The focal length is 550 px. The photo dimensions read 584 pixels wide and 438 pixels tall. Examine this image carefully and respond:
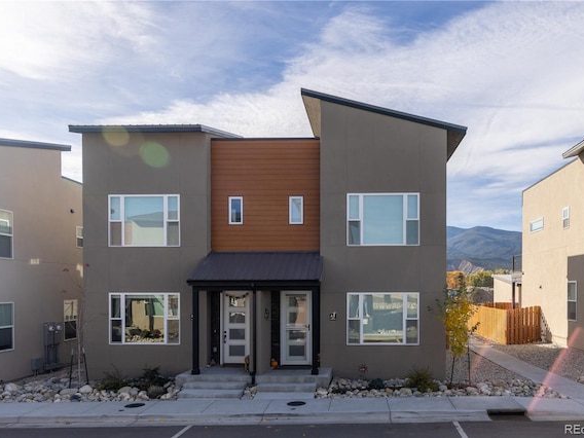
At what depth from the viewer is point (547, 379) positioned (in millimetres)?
13926

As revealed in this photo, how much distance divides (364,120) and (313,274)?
433 centimetres

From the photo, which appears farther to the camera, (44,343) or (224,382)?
(44,343)

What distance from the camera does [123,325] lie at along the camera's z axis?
15.1m

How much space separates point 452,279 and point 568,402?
25.2 meters

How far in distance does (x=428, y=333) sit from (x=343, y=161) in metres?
5.01

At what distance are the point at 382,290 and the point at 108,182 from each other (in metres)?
8.09

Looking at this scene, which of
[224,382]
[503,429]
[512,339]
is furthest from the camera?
[512,339]

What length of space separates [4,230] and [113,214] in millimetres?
3403

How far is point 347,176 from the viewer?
14623 mm

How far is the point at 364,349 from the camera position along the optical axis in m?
14.3

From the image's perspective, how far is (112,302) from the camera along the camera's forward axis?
15.2 meters

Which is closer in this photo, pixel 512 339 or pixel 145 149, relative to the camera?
pixel 145 149

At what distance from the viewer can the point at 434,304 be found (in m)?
14.2

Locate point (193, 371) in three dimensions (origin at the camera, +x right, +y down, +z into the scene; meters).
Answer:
(-2.47, 3.85, 13.86)

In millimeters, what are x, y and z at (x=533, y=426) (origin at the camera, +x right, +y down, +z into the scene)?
(4512, 3877, 10167)

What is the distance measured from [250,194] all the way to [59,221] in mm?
7454

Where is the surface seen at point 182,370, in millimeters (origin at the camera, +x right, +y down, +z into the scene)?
(-2940, 4075, 14777)

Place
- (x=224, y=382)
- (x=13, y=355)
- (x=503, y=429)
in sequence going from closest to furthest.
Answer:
1. (x=503, y=429)
2. (x=224, y=382)
3. (x=13, y=355)

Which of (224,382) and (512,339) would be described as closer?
(224,382)

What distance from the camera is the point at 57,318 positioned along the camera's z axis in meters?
18.3

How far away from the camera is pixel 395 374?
46.4 ft

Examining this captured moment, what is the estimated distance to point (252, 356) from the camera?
539 inches
